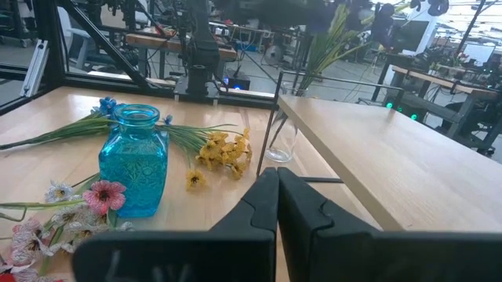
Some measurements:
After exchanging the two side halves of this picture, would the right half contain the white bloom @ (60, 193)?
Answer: yes
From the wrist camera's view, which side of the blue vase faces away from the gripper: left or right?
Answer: left
